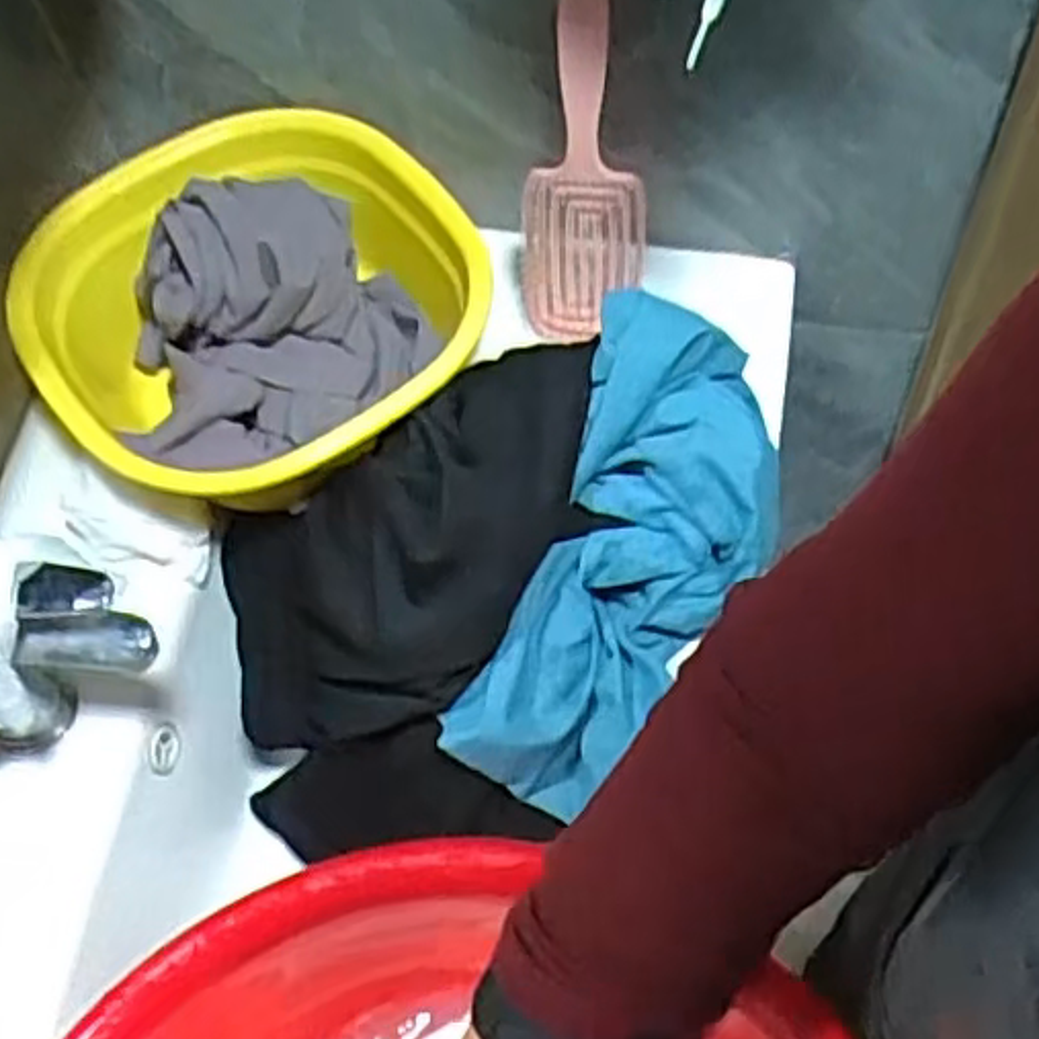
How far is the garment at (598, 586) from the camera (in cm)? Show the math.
Endpoints: (722, 331), (534, 809)
Physical size ~ 29.1 cm
Size in pixels = sqrt((722 - 534)**2 + (809 - 331)**2) = 514 px
Focal length ~ 1150 px
Depth = focal length * physical size / size in pixels = 1150 * 29.1 / 514 = 65.1 cm
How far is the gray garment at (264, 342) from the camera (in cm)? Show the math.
Endpoints: (137, 342), (444, 340)
Physical size ~ 18.8 cm
Size in pixels = sqrt((444 - 137)**2 + (342 - 340)**2) = 307 px
Depth = focal length * physical size / size in pixels = 1150 * 18.8 / 307 = 70.4 cm
